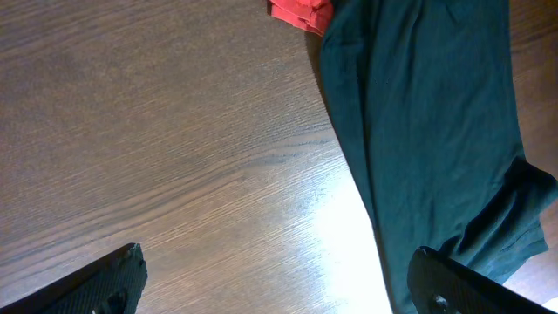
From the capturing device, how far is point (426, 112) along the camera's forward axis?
310mm

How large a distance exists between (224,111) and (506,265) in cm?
41.9

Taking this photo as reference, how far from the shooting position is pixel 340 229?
1.074 feet

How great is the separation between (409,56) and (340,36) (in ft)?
0.252

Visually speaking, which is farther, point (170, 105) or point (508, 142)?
point (508, 142)

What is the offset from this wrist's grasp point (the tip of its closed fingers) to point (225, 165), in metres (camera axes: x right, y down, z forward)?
(-0.052, -0.025, 0.193)

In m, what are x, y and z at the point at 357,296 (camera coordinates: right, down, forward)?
(0.100, 0.175, 0.348)

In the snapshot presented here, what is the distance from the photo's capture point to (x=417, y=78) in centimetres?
29.9

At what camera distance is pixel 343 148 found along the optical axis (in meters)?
0.308

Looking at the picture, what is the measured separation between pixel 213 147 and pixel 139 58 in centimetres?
10.5

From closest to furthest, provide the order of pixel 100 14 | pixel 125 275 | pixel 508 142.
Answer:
pixel 125 275 → pixel 100 14 → pixel 508 142

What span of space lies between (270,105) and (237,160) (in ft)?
0.214

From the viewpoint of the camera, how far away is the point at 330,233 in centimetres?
32.5

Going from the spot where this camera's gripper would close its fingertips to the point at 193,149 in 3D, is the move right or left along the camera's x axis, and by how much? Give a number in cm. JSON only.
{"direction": "left", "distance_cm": 8.1}

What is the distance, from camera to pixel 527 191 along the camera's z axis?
0.335 metres

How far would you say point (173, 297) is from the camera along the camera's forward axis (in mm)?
299

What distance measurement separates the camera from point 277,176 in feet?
0.988

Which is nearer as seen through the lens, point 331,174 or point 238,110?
point 238,110

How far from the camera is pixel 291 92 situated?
290mm

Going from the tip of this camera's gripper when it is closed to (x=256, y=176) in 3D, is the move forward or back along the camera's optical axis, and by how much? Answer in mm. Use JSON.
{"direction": "forward", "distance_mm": 201}

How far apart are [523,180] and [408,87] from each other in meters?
0.195

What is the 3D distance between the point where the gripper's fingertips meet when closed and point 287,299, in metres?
0.268

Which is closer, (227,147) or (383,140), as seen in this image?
(227,147)

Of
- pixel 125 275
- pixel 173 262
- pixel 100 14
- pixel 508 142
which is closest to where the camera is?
pixel 125 275

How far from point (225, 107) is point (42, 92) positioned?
0.158m

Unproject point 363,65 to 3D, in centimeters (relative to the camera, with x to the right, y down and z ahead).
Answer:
(8.9, -9.2, 28.9)

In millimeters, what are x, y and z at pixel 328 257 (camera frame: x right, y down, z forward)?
(60, 119, 330)
